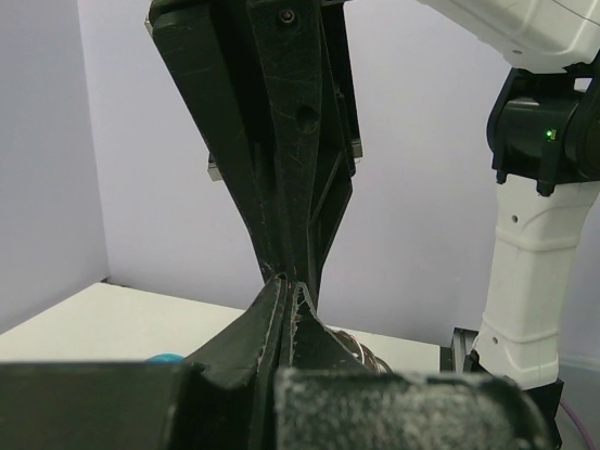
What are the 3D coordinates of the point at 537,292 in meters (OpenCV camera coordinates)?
(0.205, 0.058, 0.362)

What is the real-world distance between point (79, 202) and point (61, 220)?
5.6cm

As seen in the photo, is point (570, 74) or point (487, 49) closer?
point (570, 74)

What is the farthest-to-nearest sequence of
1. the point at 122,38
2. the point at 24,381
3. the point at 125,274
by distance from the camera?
the point at 125,274, the point at 122,38, the point at 24,381

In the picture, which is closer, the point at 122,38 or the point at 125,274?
the point at 122,38

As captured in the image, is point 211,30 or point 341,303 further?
point 341,303

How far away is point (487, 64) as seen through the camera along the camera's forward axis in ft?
2.022

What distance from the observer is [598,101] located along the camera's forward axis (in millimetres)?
292

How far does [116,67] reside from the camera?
813 millimetres

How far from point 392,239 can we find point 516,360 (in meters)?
0.370

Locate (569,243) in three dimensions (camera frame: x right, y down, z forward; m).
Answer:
(0.224, 0.015, 0.350)

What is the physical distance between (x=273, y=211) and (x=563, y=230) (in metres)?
0.284

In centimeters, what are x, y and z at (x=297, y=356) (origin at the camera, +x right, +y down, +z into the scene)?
(0.0, 2.5, 8.1)

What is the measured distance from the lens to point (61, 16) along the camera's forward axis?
0.770 m

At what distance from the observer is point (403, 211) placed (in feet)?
2.346

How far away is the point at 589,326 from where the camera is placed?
668 millimetres

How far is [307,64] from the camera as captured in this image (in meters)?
0.148

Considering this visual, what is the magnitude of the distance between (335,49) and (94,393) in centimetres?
17.4

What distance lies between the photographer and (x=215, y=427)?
0.045m

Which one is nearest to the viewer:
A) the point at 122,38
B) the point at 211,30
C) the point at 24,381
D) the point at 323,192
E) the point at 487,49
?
the point at 24,381

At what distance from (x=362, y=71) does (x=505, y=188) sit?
0.381m

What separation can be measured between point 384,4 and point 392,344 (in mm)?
532

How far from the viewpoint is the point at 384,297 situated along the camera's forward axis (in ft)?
2.518
